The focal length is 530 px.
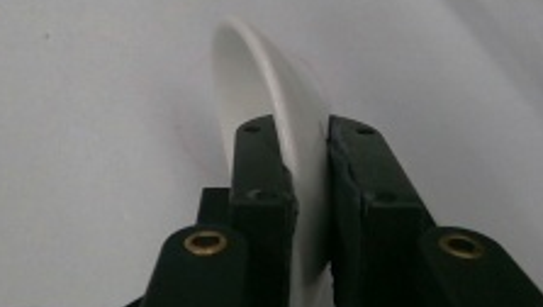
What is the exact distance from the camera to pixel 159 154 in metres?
0.129

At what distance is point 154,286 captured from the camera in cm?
6.1

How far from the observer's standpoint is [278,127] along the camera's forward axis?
9.3 centimetres

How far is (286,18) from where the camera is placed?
0.470ft

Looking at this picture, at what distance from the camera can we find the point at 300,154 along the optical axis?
3.56 inches

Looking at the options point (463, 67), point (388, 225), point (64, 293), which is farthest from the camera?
point (463, 67)

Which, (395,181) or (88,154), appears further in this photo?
(88,154)

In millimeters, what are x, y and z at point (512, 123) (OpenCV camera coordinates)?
(60, -8, 134)

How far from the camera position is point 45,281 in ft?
0.390

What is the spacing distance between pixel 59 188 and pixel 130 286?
0.030m

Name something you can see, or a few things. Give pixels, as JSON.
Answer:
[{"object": "white spoon", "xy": [271, 88]}]

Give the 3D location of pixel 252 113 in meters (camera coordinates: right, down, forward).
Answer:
(-0.004, -0.009, 0.116)

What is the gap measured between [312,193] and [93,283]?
2.35 inches

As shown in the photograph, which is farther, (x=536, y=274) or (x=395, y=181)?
(x=536, y=274)

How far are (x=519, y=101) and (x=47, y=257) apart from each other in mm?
121

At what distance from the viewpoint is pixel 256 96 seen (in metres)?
0.117

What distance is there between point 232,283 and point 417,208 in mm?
28

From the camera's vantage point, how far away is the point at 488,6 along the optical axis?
0.478ft
